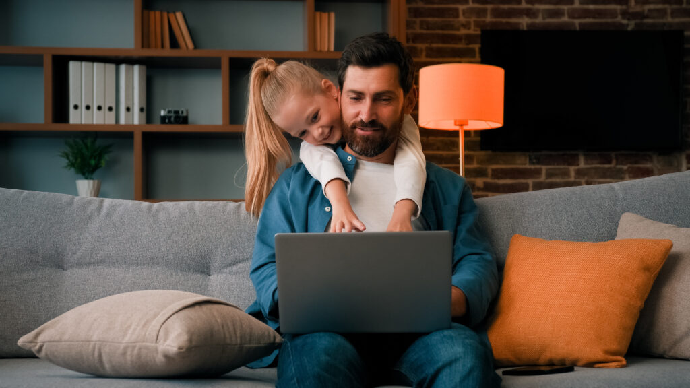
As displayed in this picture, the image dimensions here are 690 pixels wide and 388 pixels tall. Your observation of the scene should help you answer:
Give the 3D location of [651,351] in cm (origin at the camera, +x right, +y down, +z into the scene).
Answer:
(69, 35, 134)

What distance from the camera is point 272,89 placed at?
1643 mm

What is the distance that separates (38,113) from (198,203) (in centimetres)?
207

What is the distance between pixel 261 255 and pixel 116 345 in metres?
0.45

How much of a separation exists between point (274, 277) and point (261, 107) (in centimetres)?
55

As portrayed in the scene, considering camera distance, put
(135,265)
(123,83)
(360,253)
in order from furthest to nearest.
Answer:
(123,83), (135,265), (360,253)

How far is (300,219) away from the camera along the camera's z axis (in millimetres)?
1529

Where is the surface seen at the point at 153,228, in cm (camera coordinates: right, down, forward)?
(-52, 9, 161)

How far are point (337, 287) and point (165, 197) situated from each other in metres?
2.51

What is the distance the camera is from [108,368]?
1119 mm

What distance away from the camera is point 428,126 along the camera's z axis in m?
3.04

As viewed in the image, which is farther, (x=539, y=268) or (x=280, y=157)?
(x=280, y=157)

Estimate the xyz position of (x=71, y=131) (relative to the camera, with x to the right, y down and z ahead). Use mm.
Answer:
(-1402, -322, 3053)

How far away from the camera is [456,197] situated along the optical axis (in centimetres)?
158

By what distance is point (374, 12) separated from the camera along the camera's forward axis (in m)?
3.49

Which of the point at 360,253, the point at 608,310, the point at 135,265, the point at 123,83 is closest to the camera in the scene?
the point at 360,253

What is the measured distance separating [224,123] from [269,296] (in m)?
1.95

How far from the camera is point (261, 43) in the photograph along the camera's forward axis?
342 centimetres

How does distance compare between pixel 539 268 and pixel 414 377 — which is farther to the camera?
pixel 539 268

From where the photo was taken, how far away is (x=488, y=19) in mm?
3693

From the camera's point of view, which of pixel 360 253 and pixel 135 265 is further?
pixel 135 265

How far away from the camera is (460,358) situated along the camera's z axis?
105 cm

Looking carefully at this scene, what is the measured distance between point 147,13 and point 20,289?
6.75 feet
